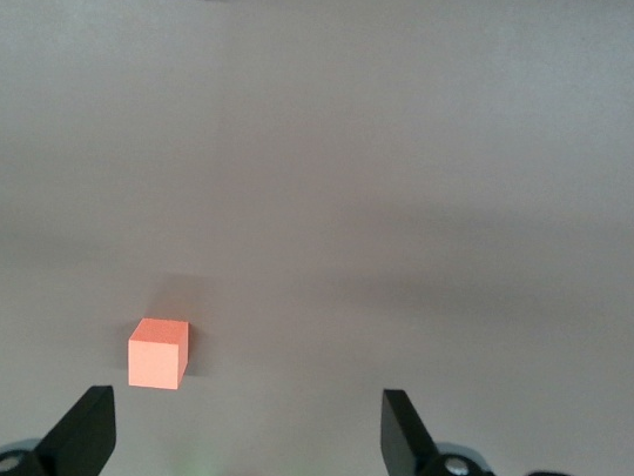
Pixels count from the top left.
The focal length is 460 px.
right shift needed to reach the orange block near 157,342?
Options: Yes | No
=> No
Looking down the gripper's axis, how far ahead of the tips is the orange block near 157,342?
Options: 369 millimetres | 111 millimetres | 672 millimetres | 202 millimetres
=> 369 millimetres
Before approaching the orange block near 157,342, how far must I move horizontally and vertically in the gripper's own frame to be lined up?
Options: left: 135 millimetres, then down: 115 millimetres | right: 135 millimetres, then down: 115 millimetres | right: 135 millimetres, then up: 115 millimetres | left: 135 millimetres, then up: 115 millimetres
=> left: 135 millimetres, then down: 115 millimetres
